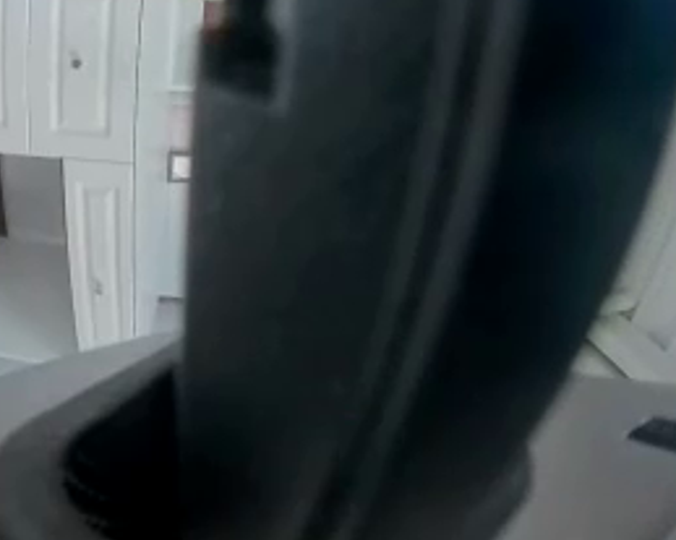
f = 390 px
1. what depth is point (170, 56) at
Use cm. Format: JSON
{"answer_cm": 82.8}
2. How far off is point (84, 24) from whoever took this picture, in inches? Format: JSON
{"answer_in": 19.1}
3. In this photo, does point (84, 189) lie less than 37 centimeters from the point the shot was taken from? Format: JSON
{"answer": false}
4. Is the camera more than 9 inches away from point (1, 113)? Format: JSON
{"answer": true}
